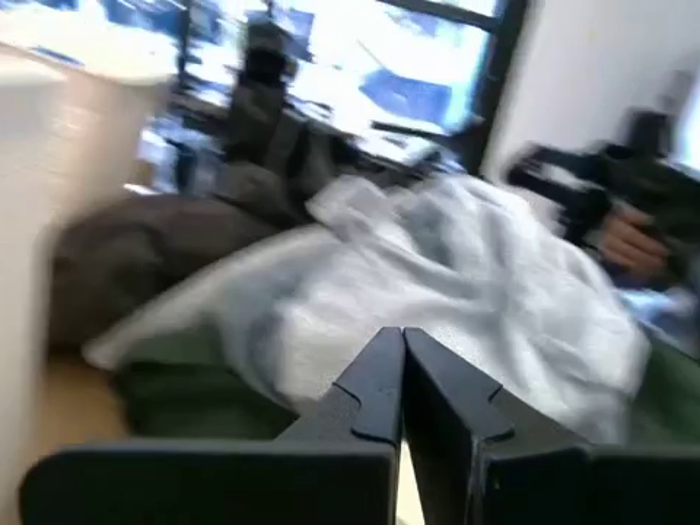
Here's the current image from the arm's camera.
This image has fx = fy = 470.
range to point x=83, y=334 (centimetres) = 34.2
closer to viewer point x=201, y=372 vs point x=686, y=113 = point x=201, y=372
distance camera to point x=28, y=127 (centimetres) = 18.9
